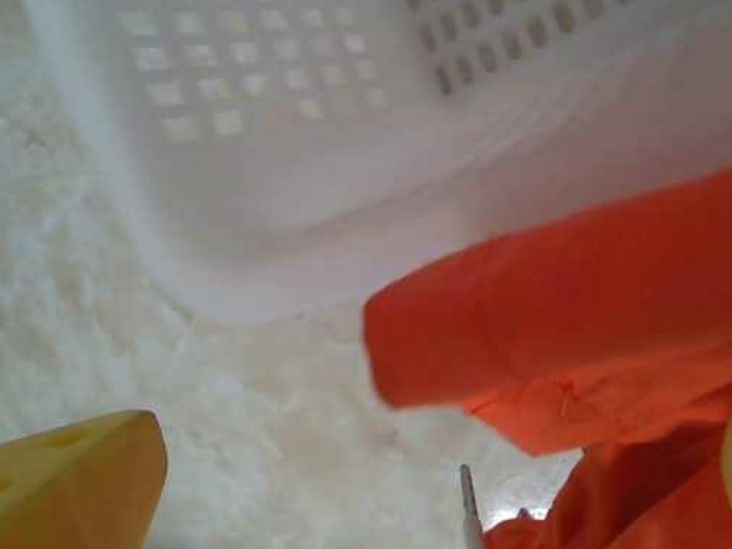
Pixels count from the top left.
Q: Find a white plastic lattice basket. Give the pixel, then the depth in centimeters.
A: (266, 87), 17.0 cm
